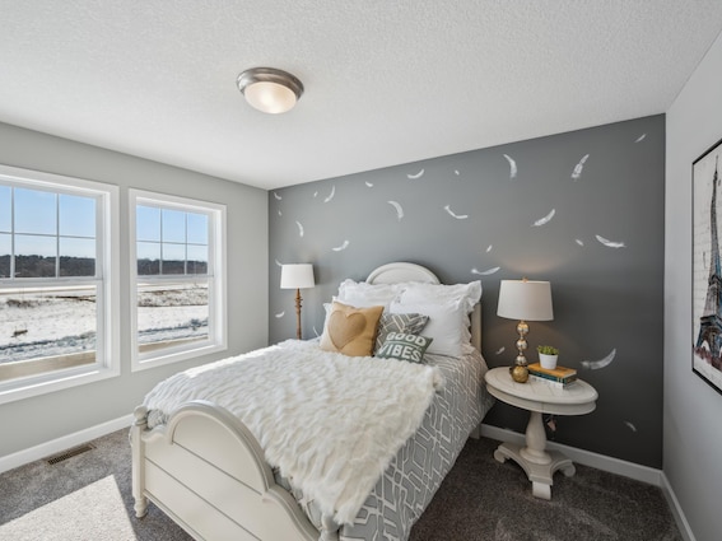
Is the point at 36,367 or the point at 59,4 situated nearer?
the point at 59,4

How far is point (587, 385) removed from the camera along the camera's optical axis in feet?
7.41

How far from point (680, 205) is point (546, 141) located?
0.99 m

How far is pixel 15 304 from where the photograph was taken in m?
2.37

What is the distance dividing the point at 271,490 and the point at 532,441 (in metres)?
1.89

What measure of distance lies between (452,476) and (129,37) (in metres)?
3.11

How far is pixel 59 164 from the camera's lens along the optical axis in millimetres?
2484

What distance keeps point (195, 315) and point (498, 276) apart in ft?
10.3

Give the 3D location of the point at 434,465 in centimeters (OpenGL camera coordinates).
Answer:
(35, -94, -161)

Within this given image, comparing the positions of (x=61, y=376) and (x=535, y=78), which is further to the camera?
(x=61, y=376)

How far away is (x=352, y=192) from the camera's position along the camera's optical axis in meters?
3.66

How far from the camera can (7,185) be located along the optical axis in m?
2.32

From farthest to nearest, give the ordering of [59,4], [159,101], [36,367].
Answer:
[36,367], [159,101], [59,4]

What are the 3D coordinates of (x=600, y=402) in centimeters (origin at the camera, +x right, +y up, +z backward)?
(172, -95, -246)

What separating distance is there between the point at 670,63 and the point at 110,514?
391 centimetres

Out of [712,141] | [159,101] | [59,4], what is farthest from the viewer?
[159,101]

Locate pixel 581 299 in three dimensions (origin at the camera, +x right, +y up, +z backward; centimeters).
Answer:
(162, -22, -252)

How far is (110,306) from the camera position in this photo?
279cm

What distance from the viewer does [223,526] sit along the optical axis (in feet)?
4.76

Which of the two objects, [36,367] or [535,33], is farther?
[36,367]

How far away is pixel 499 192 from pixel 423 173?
0.74 metres

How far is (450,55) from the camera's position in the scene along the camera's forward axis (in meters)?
1.65

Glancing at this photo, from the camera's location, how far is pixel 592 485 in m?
2.24
